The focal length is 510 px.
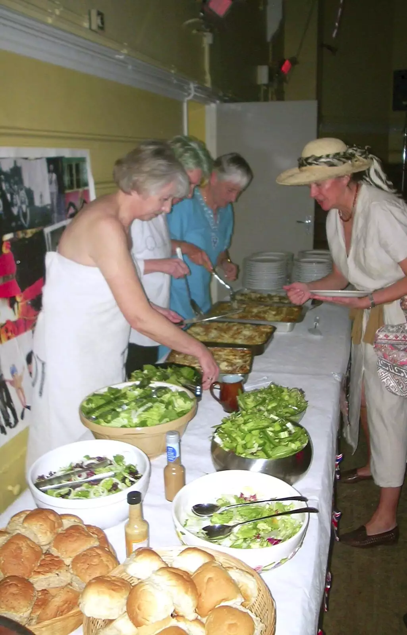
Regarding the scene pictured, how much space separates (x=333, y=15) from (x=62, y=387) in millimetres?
8368

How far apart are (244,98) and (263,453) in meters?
4.48

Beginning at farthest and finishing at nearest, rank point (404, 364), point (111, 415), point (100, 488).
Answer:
point (404, 364) → point (111, 415) → point (100, 488)

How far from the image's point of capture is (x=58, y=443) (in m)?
1.73

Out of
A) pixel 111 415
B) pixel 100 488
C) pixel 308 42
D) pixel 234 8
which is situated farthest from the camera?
pixel 308 42

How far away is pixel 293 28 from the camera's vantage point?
6.16 meters

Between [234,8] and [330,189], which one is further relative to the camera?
[234,8]

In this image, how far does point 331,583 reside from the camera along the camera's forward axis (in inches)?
75.2

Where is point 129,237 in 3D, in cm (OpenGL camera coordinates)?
(-30, 32, -202)

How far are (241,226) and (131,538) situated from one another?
3775 mm

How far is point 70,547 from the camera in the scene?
826 mm

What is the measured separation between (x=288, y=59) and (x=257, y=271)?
3759 mm

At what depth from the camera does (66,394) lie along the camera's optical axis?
1705mm

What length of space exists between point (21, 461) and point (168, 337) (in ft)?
2.54

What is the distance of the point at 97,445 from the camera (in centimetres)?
117

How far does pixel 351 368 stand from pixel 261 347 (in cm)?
58

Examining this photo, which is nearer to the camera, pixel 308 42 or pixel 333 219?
pixel 333 219

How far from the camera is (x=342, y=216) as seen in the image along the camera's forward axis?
6.73ft

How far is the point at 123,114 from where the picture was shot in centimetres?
245

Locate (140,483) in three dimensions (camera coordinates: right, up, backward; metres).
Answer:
(-0.13, -0.33, -1.01)

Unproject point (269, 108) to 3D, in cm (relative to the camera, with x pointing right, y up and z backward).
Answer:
(54, 170, -411)

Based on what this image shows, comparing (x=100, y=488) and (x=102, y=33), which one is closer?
(x=100, y=488)

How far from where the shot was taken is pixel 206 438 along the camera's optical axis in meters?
1.40
